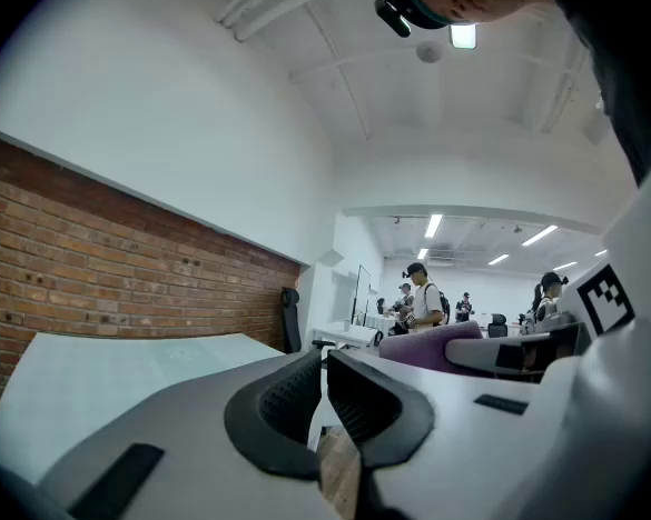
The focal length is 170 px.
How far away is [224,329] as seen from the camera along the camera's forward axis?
98.1 cm

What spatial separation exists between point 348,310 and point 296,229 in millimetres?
1884

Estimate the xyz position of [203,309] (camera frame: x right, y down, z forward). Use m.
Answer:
(-0.744, 0.296, 0.857)

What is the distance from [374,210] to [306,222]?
0.747 metres

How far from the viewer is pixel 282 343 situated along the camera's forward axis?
5.035ft

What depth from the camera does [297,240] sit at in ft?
4.891

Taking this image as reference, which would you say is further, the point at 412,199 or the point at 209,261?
the point at 412,199

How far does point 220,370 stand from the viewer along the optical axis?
1.811 feet

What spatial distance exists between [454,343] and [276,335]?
1582mm

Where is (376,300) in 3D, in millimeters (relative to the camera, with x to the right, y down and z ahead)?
(1553, 1224, 4876)

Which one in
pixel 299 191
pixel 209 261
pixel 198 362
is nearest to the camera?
pixel 198 362

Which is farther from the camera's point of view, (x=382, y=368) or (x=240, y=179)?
(x=240, y=179)

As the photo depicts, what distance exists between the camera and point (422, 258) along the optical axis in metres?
4.862

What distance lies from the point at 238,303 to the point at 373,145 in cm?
222.8

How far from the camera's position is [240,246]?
3.636 feet

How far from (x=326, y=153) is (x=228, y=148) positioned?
137.4 cm

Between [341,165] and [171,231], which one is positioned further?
[341,165]

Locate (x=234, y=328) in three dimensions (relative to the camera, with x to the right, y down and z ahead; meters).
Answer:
(-0.652, 0.487, 1.053)

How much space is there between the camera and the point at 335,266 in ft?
7.040

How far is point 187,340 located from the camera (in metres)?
0.702

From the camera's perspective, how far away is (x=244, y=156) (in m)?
0.910

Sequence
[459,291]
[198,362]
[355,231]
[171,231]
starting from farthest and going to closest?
[459,291]
[355,231]
[171,231]
[198,362]

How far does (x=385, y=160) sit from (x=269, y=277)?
1750 millimetres
